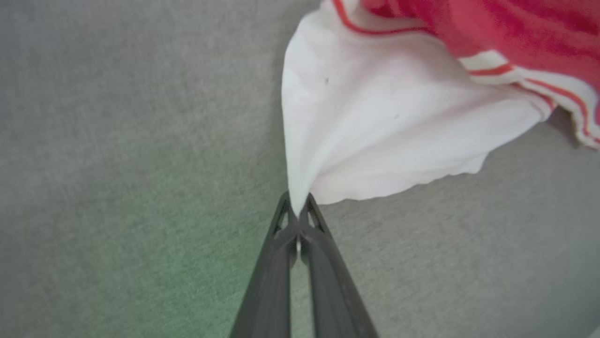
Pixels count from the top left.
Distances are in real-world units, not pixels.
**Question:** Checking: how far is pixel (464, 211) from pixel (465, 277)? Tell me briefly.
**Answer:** Pixel (464, 211) and pixel (465, 277) are 4.7 centimeters apart.

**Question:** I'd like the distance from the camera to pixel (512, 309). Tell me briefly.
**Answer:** Looking through the camera, pixel (512, 309) is about 16.7 centimeters away.

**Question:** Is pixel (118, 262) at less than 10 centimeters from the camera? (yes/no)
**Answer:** no

